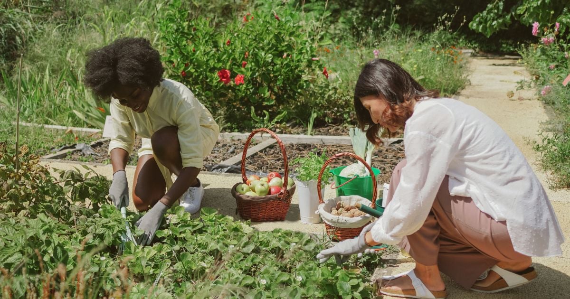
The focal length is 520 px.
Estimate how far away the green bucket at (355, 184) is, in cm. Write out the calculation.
Edges: (329, 170), (378, 177)
True size ≈ 32.1 cm
Size in pixels = sqrt((378 - 329)^2 + (177 - 170)^2) = 49 px
Depth = focal length * true size / size in pixels = 520 * 32.1 / 49 = 340.7 cm
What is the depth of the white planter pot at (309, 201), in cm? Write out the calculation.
Edges: (305, 181), (311, 224)
True size ≈ 27.6 cm
Size in pixels = sqrt((311 - 305)^2 + (224 - 181)^2) = 43 px
Depth = focal length * true size / size in pixels = 520 * 27.6 / 43 = 333.8 cm
